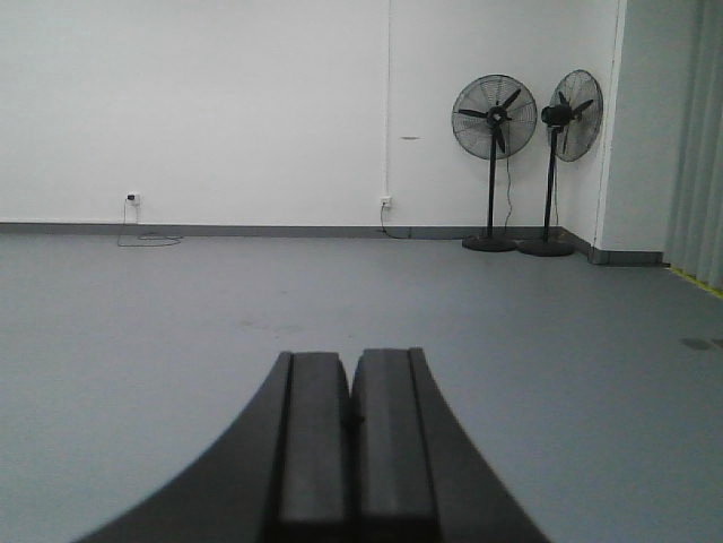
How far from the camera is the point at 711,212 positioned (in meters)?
2.985

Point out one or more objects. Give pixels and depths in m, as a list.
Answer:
- white wall [226,102]: 4.202 m

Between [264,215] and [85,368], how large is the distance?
7.678 ft

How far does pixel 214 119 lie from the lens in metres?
4.241

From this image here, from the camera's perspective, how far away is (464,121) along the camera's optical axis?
4069 millimetres

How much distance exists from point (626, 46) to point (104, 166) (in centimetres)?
373.6

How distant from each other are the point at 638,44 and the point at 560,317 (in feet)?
5.629

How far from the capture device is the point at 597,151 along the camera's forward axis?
357.3 centimetres

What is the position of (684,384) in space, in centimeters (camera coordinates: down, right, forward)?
(51.4, 124.3, 207.1)

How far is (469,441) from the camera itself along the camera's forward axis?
94 millimetres

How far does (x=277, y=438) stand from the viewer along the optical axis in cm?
9.4

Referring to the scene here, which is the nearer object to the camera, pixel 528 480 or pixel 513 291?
pixel 528 480

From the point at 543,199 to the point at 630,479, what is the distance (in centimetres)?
286.0

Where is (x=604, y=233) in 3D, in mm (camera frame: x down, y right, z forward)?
(-71, 1618, 3522)

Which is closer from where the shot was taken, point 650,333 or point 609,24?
point 650,333

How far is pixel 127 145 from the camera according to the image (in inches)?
170.67

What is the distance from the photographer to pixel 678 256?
131.47 inches

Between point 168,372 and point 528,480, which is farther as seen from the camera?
point 168,372
